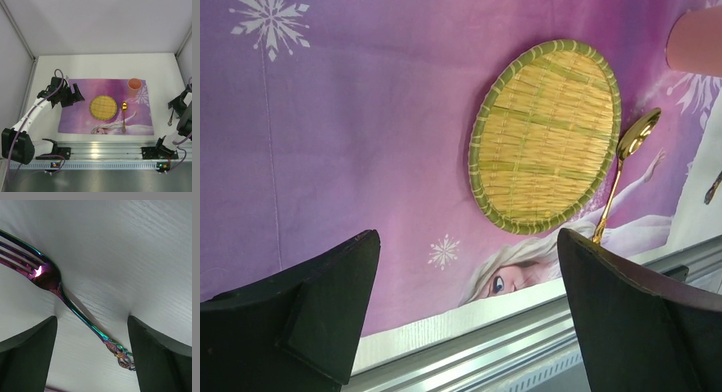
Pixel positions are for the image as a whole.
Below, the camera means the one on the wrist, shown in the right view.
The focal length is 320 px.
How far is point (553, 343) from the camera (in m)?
0.459
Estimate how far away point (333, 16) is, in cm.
18.9
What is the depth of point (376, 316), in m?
0.282
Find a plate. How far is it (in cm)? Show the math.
Location: (547, 137)
Opposite edges: (514, 232), (575, 41)
Size in pixels = √((575 - 514)² + (232 - 41)²) = 201 px
True size ≈ 17.4 cm
Depth = focal length · true size / size in pixels = 320 · 17.4 / 201 = 27.7 cm
